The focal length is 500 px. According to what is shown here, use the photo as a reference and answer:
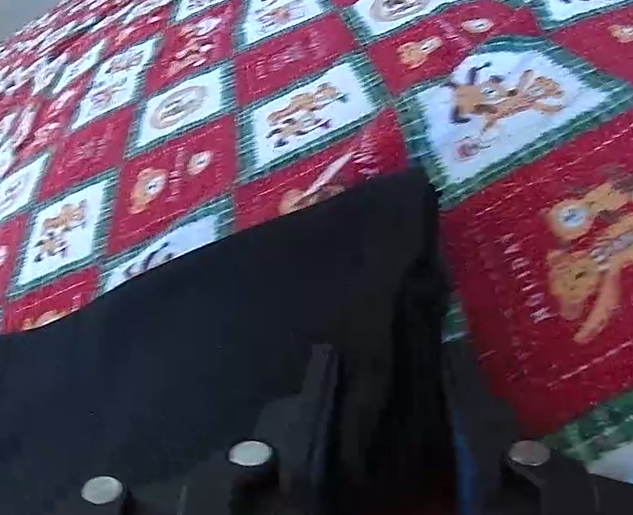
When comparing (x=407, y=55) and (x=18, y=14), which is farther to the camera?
(x=18, y=14)

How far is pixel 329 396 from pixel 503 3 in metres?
0.28

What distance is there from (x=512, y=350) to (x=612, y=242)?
0.135ft

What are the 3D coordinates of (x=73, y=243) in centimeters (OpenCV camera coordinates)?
(-16.6, -0.7, 30.8)

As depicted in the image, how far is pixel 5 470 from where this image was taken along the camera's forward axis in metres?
0.20

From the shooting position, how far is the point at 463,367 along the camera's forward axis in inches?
3.87

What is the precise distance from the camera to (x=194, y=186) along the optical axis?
0.945ft

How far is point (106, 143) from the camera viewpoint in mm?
384

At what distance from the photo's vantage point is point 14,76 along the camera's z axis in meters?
0.78

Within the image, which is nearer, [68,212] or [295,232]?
[295,232]

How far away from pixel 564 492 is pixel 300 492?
0.04m

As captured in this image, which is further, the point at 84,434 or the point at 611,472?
the point at 84,434

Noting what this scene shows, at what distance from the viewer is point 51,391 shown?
0.705 feet

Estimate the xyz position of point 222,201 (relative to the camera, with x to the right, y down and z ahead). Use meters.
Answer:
(-0.051, -0.029, 0.263)

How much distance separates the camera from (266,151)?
0.907 feet

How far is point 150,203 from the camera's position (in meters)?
0.30

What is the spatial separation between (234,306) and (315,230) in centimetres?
4.1

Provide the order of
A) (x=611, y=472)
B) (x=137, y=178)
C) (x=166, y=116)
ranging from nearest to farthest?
1. (x=611, y=472)
2. (x=137, y=178)
3. (x=166, y=116)

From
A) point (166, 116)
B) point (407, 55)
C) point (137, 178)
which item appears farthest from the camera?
point (166, 116)

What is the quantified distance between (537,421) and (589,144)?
99 mm

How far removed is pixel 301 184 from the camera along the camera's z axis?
237 mm

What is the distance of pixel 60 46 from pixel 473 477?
0.92 meters

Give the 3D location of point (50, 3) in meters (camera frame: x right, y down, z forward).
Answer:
(-1.398, -1.233, 2.003)
